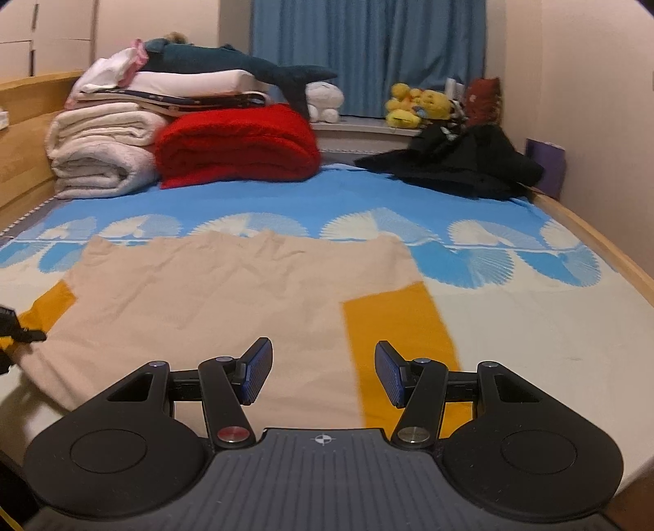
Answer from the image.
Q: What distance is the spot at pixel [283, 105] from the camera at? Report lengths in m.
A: 1.06 m
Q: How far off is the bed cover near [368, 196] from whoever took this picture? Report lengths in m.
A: 0.89 m
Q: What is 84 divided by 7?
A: Twelve
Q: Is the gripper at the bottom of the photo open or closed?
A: The gripper is open.
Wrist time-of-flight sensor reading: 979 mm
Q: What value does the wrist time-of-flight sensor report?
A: The wrist time-of-flight sensor reports 979 mm.
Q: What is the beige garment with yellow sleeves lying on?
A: The bed
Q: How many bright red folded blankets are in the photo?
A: There is one bright red folded blanket.
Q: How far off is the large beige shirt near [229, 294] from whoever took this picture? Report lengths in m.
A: 0.36 m
